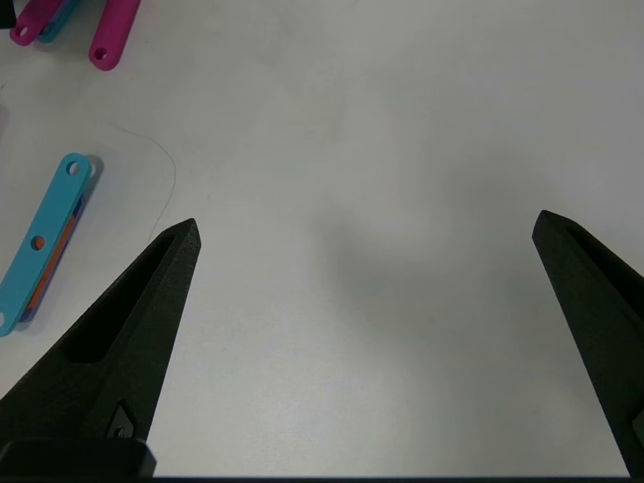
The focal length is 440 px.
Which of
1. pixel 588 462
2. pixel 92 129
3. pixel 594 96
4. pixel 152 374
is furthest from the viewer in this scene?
pixel 92 129

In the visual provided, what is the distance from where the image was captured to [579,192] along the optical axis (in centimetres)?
24.5

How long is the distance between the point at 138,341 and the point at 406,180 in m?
0.202

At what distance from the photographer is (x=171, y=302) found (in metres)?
0.102

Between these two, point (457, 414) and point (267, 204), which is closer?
point (457, 414)

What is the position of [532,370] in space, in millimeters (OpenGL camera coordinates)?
(113, -69, -229)

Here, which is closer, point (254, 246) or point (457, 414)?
point (457, 414)

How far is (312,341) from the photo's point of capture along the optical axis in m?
0.246

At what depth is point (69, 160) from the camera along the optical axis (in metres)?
0.273

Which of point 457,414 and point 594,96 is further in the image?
point 594,96

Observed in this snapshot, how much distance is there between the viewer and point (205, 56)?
290 mm

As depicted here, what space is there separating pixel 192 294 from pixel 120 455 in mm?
206

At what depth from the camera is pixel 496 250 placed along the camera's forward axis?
0.244 metres

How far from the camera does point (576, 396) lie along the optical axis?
22.4 cm

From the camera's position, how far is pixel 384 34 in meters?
0.277

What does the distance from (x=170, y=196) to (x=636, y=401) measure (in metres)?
0.255

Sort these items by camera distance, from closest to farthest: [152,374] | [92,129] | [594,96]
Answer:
[152,374], [594,96], [92,129]

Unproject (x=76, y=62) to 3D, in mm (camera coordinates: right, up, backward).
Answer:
(-166, 121, -301)

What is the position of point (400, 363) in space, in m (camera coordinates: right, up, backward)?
(0.043, -0.067, -0.238)

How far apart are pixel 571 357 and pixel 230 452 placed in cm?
19.2

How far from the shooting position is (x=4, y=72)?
30.6 cm

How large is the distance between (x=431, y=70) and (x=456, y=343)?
0.543 ft

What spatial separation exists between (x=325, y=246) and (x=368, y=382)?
80 millimetres
